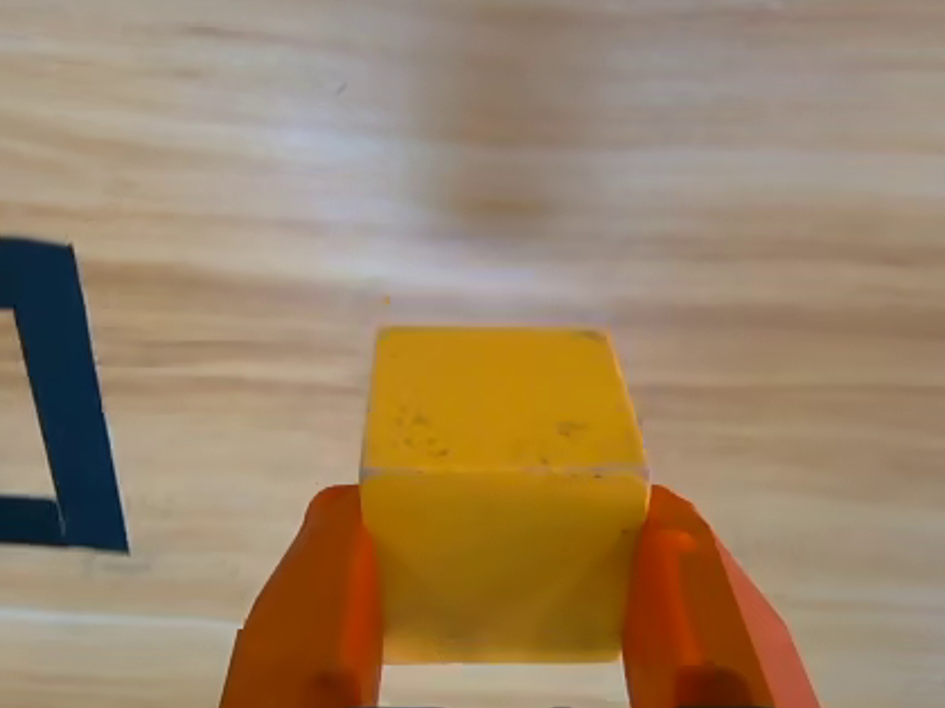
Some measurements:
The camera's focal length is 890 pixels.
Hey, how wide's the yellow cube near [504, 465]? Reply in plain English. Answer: Measured across, the yellow cube near [504, 465] comes to 4.1 centimetres.
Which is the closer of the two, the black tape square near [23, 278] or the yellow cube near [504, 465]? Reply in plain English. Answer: Comparing how far the black tape square near [23, 278] and the yellow cube near [504, 465] are from the camera, the nearer is the yellow cube.
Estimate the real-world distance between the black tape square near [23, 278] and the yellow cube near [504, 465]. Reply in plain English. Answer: The direct distance between the black tape square near [23, 278] and the yellow cube near [504, 465] works out to 17.0 centimetres.
